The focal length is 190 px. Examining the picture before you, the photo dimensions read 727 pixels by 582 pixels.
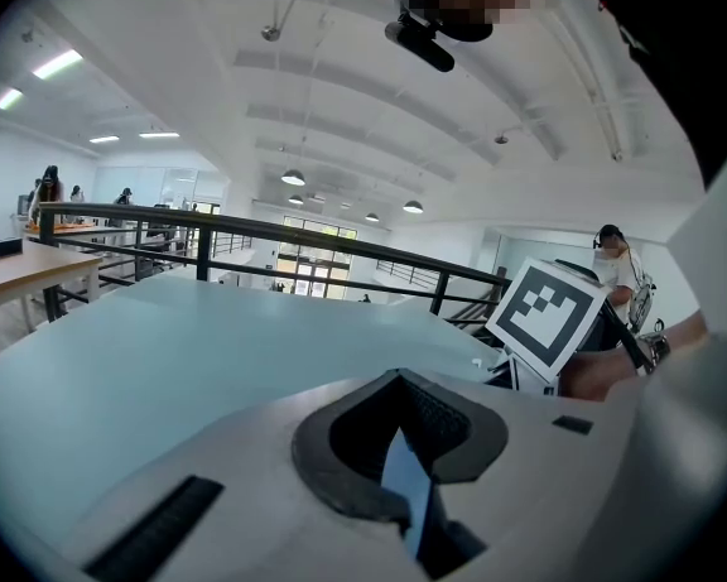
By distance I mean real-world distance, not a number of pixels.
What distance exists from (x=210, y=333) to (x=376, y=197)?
7303mm

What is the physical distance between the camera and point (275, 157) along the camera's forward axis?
4637mm

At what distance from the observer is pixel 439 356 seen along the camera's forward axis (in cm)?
50.3

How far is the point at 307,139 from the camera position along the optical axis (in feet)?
12.69

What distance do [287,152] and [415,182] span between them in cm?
408.0

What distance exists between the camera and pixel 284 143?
13.156ft

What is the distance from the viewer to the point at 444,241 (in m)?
5.29

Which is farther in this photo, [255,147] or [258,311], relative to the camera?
[255,147]

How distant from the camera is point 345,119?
3205 mm

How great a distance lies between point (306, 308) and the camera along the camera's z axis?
25.41 inches

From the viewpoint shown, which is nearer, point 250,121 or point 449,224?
point 250,121

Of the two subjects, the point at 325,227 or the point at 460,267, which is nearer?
the point at 460,267

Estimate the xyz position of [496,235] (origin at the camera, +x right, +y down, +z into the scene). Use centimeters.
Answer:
(389.5, -154.9, 473.9)

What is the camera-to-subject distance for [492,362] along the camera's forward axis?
19.76 inches

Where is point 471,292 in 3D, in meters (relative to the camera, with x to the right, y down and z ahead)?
(2.009, 0.046, 3.275)

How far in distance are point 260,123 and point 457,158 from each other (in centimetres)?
491.1

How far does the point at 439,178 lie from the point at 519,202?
8.205 ft

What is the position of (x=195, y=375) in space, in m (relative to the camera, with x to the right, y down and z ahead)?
(-0.259, 0.138, 0.221)

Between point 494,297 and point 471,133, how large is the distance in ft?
11.44

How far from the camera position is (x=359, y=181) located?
5751 mm

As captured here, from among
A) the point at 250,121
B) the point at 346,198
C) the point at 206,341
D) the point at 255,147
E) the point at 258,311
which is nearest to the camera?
the point at 206,341

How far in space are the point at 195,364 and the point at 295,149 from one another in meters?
5.99

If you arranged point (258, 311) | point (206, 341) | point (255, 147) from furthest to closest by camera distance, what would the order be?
point (255, 147)
point (258, 311)
point (206, 341)
